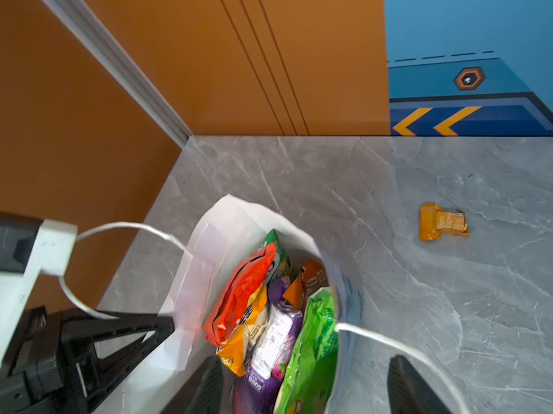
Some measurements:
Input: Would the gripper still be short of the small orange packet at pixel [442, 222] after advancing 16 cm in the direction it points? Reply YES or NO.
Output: YES
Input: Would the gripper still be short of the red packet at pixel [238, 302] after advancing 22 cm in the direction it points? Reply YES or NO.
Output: NO
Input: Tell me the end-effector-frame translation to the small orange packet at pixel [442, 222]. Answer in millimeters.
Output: Right by 239 mm / down by 137 mm / forward by 345 mm
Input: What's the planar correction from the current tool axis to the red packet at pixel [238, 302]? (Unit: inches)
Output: Left by 2.3 in / down by 4.0 in
